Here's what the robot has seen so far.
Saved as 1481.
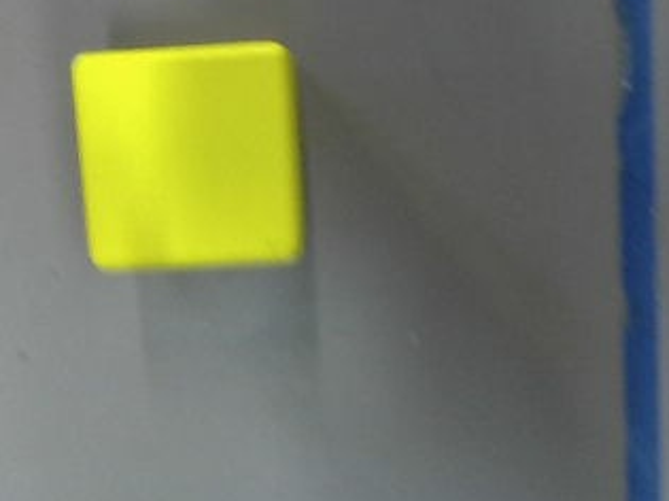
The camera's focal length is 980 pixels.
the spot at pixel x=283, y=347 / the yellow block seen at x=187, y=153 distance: 7.8 centimetres.
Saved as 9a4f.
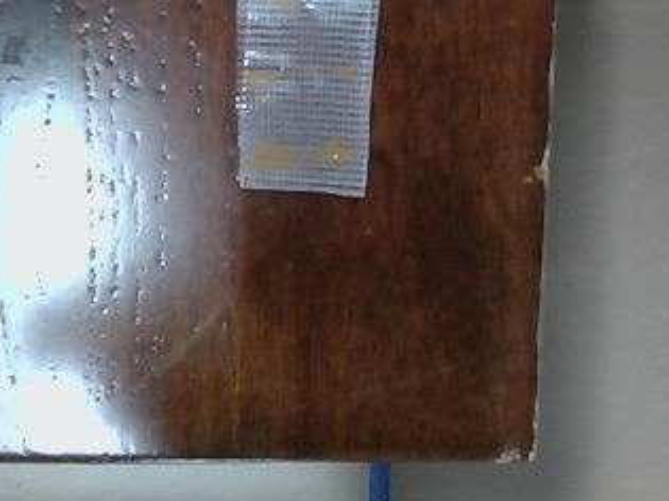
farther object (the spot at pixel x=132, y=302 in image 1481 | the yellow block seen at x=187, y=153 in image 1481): The spot at pixel x=132, y=302 in image 1481.
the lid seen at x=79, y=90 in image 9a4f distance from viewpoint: 23.2 centimetres.
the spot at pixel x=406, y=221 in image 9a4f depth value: 24.0 centimetres.
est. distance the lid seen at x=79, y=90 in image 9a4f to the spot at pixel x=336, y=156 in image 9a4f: 6.3 centimetres.
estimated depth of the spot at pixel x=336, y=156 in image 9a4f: 23.5 centimetres.
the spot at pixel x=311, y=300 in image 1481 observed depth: 27.9 centimetres.
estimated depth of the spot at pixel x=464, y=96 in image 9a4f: 23.4 centimetres.
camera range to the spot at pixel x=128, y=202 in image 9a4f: 23.8 centimetres.
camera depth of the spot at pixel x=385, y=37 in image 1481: 26.7 centimetres.
